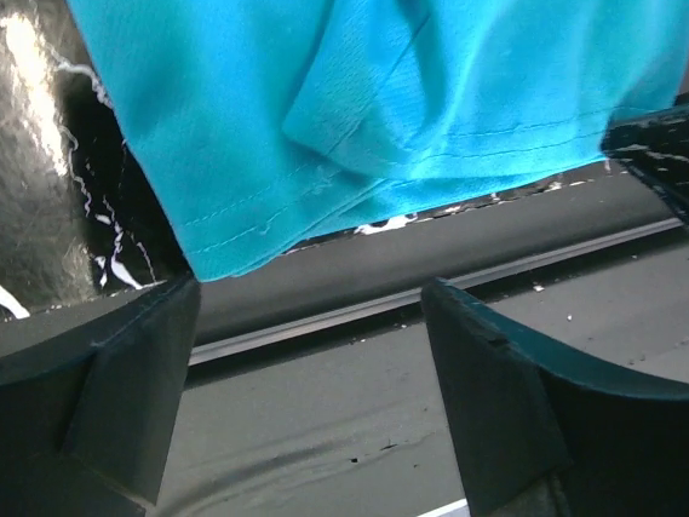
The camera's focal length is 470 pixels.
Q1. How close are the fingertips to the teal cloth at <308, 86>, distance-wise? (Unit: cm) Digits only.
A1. 6.2

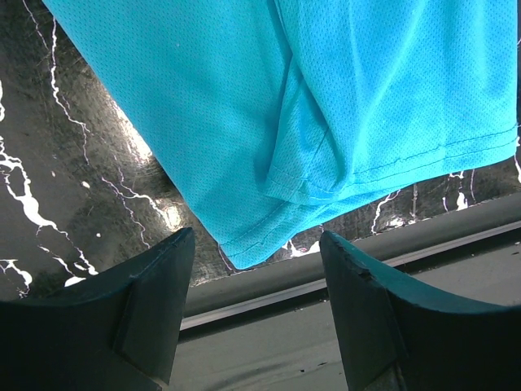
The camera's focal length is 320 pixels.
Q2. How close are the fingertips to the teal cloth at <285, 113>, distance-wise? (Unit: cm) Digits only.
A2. 5.9

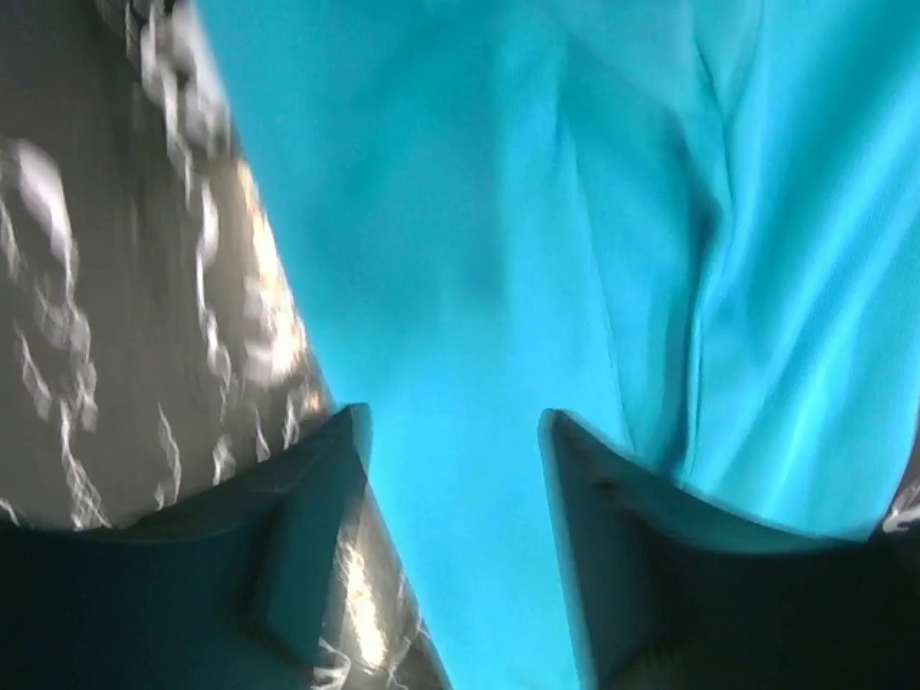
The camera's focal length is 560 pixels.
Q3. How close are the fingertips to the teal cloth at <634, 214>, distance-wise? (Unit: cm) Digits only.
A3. 8.4

